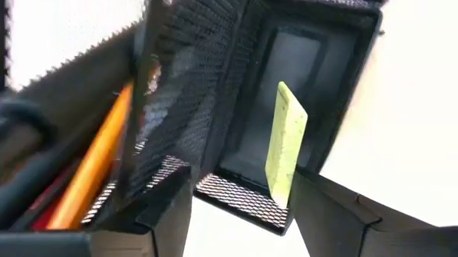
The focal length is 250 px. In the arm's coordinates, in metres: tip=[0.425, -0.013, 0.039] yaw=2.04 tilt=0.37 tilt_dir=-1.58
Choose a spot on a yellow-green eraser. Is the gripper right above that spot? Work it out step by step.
Yellow-green eraser: pixel (281, 179)
Going straight down, the gripper lands at: (255, 148)
Offset right in the image ≈ 0.020 m
Offset up in the image ≈ 0.001 m
Image right, in the arm's axes = (cos(yaw), sin(yaw)) = (cos(2.04), sin(2.04)) = (-0.452, 0.892)
Image up, in the arm's axes = (-sin(yaw), cos(yaw)) = (-0.892, -0.452)
Move = offset right × image right + offset up × image up = 0.020 × (-0.452, 0.892) + 0.001 × (-0.892, -0.452) = (-0.010, 0.017) m
Goal = tip + move = (0.425, -0.013) + (-0.010, 0.017) = (0.415, 0.004) m
Distance to move = √((-0.010)² + 0.017²) = 0.01972 m
Lined up (within 0.02 m)? 0.01972 < 0.02, so yes
